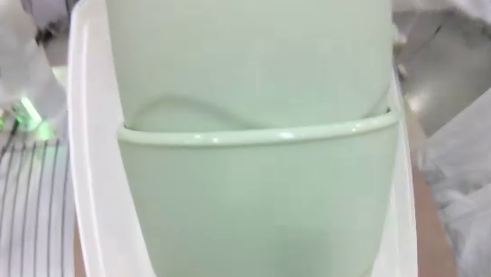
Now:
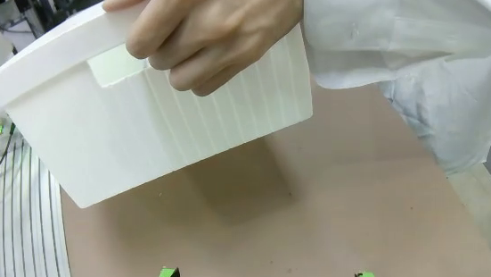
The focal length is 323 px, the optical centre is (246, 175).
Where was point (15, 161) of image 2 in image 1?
[12, 166]
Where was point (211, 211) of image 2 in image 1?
out of view
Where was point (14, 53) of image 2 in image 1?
[37, 37]
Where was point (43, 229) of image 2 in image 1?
[35, 272]
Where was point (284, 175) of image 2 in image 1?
out of view
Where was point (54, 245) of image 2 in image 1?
out of view
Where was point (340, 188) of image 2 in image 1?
out of view
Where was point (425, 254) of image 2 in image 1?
out of view
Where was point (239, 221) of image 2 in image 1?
out of view
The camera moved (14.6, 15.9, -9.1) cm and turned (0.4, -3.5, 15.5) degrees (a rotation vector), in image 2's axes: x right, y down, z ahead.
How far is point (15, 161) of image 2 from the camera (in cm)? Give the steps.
Same point in image 1: (12, 166)
Lens distortion: too large to triangulate
Depth by eye ≈ 70.4 cm
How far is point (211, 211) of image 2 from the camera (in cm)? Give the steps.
Same point in image 1: out of view, so can't triangulate
Depth by eye ≈ 45.7 cm
